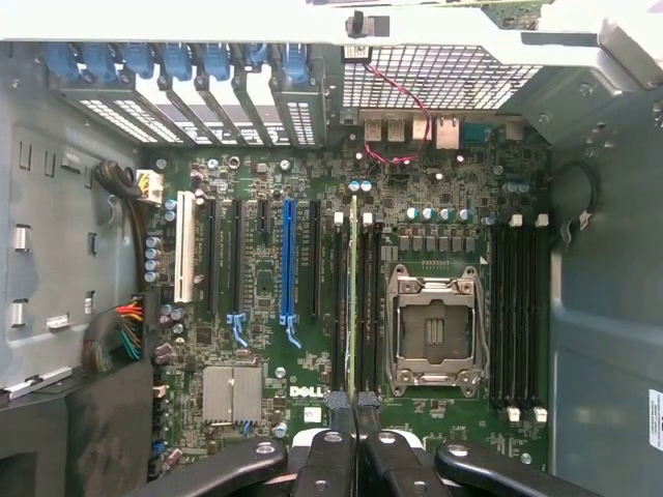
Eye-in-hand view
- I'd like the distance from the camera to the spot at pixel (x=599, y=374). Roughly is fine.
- 26cm
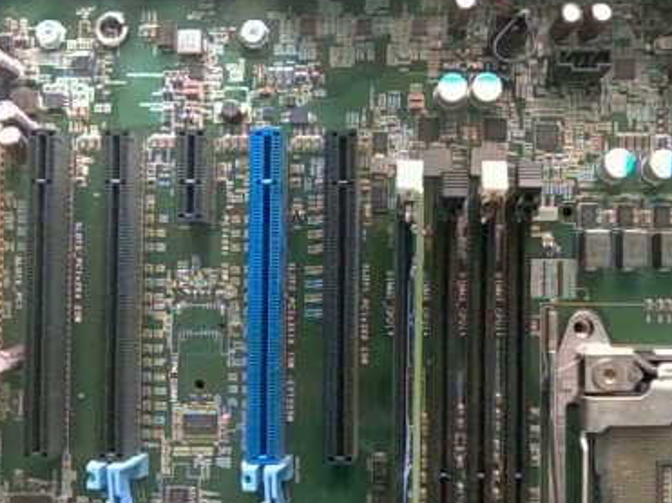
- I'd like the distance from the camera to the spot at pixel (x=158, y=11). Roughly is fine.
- 21cm
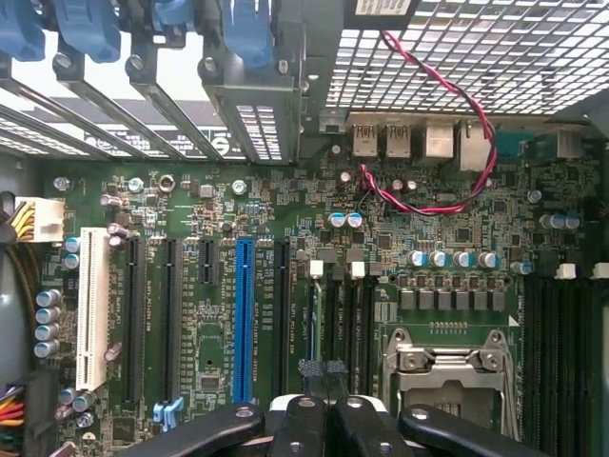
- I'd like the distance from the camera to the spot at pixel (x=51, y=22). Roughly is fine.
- 10cm
